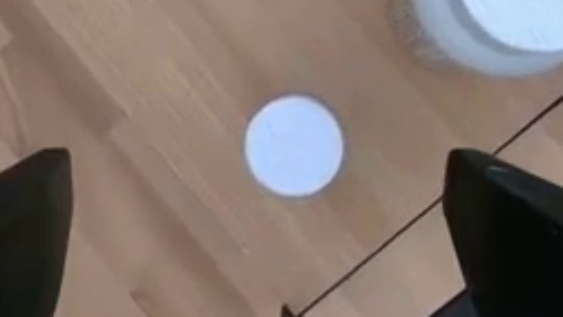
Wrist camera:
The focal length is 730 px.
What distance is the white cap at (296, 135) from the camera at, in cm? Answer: 28.0 cm
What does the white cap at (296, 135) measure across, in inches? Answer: 1.5 in
